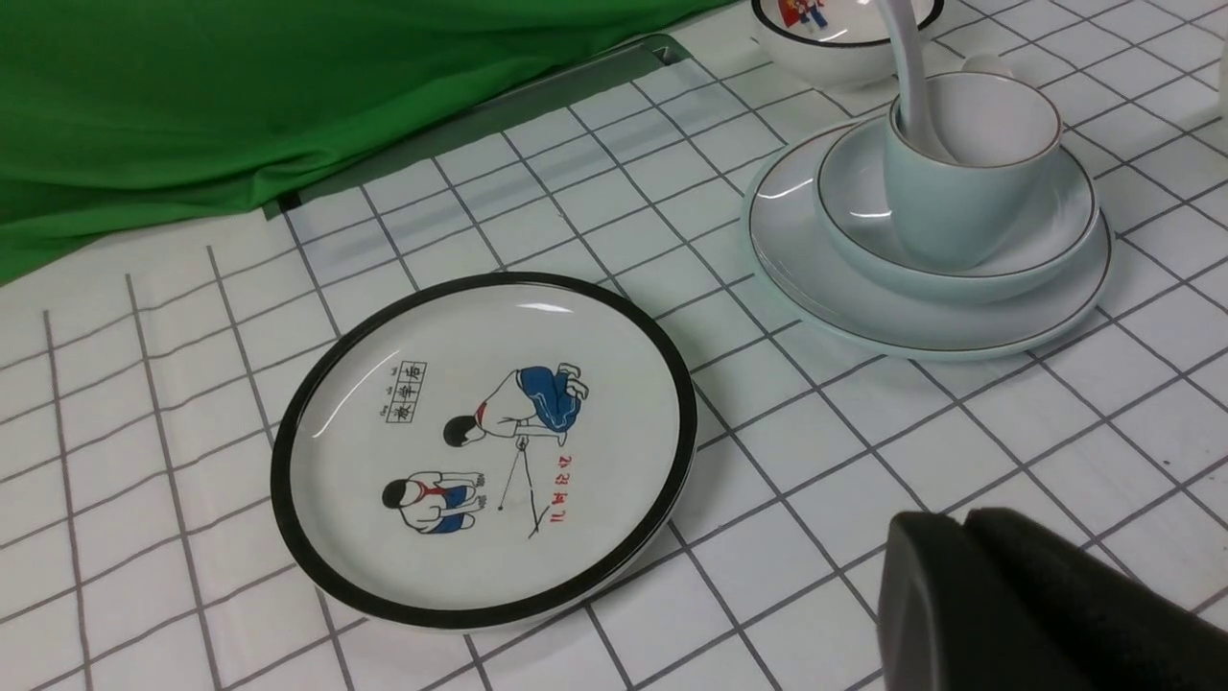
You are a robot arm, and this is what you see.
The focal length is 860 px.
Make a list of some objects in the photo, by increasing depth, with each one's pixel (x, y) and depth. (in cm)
- white spoon: [913, 115]; 38.9 cm
- white plate with black rim: [487, 451]; 39.2 cm
- light blue cup: [1003, 134]; 40.1 cm
- light blue bowl: [1060, 215]; 40.9 cm
- white plate with black rim: [794, 255]; 44.7 cm
- white bowl with dark rim: [854, 49]; 49.0 cm
- green cloth: [117, 114]; 49.2 cm

